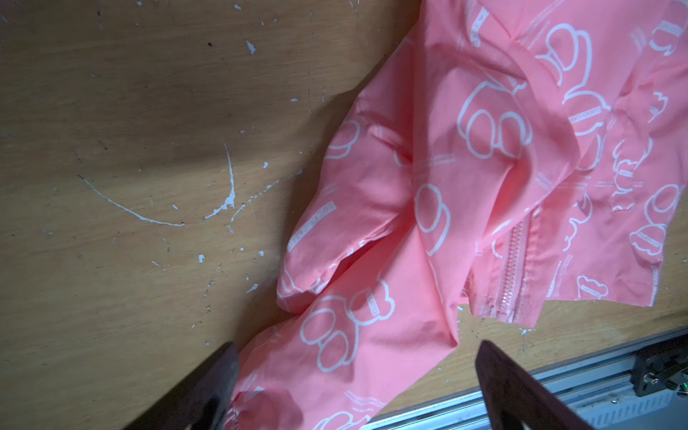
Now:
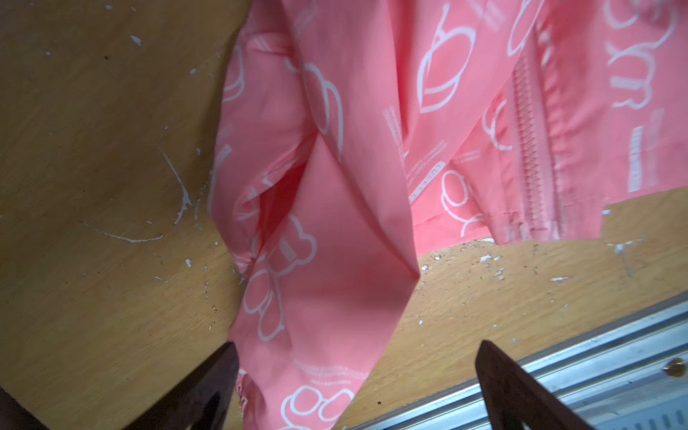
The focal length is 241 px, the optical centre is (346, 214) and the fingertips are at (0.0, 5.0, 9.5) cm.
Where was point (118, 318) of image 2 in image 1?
[73, 292]
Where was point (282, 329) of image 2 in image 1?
[345, 365]
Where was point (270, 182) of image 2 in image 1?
[362, 244]
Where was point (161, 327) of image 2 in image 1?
[130, 314]
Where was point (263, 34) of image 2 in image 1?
[384, 127]
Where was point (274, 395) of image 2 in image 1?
[314, 416]
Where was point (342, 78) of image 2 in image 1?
[456, 209]
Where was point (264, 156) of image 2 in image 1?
[363, 223]
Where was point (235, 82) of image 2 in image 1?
[343, 146]
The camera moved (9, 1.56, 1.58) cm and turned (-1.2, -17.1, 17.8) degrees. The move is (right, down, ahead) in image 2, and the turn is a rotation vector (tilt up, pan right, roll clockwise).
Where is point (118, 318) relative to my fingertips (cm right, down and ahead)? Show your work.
In image 1: (73, 292)
Lens distortion: small
Corrected for the turn = (73, 292) rotated by (1.2, 17.1, -17.8) degrees = (225, 323)
Shift in x = 225 - 118 = 107 px
Pixels from centre = 225 - 346 = -121 px
Depth = (focal length · move right - pixels from centre · move ahead) / shift = (241 · 9 - (-121) · 1.58) / 107 = (2169 - (-191.18)) / 107 = 2360.18 / 107 = 22.1 cm
Right of the camera ≈ -21.0 cm
Down from the camera ≈ 8.9 cm
Offset = (right, down, depth) - fingertips = (-21.0, 8.9, 22.1) - (0.0, 5.0, 9.5) = (-21.0, 3.9, 12.6) cm
Would closing now pinch that exact spot? no
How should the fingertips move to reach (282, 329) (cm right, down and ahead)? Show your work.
In image 1: (345, 365)
Lens distortion: small
Corrected for the turn = (345, 365) rotated by (1.2, 17.1, -17.8) degrees = (467, 350)
Shift in x = 467 - 282 = 185 px
Pixels from centre = 467 - 346 = 121 px
Depth = (focal length · move right - pixels from centre · move ahead) / shift = (241 · 9 - 121 · 1.58) / 185 = (2169 - 191.18) / 185 = 1977.82 / 185 = 10.7 cm
Right of the camera ≈ -2.8 cm
Down from the camera ≈ 4.8 cm
Offset = (right, down, depth) - fingertips = (-2.8, 4.8, 10.7) - (0.0, 5.0, 9.5) = (-2.8, -0.2, 1.2) cm
Would closing now pinch that exact spot? maybe
